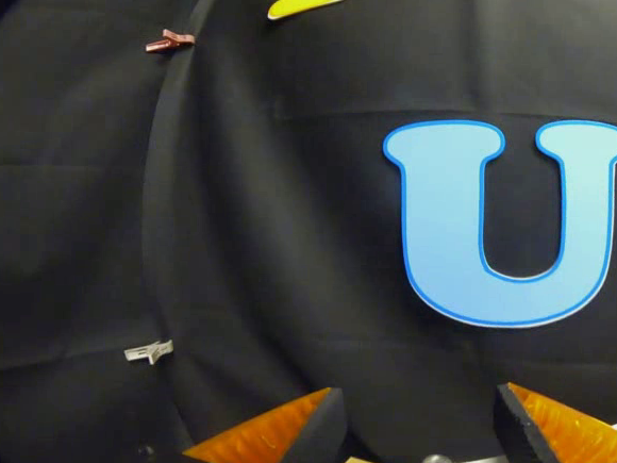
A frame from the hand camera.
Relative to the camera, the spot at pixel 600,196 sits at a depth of 284 mm.
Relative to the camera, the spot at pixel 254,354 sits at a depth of 600 mm.
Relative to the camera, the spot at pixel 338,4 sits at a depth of 479 mm.
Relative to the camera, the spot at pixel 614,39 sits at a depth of 243 mm.
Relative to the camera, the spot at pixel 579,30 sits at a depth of 272 mm.
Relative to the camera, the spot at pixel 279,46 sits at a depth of 546 mm.
